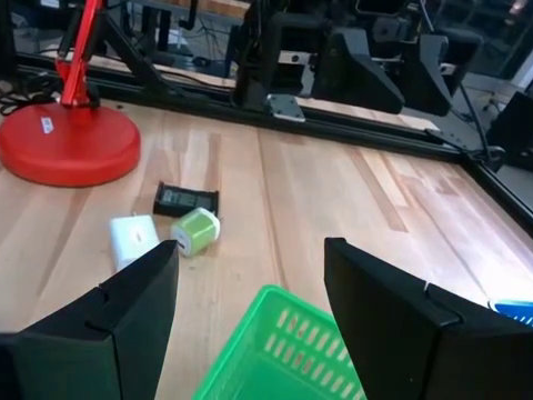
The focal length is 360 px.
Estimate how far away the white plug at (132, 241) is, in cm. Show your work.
Real span ≈ 3.6 cm
Edges: (111, 245), (157, 237)
Apparent span = √((157 - 111)² + (245 - 237)²) = 47 px
Distance from the camera = focal length · real span / apparent span = 360 · 3.6 / 47 = 27.6 cm
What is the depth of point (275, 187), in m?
0.432
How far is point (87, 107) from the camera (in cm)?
40.2
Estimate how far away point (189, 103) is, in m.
0.533
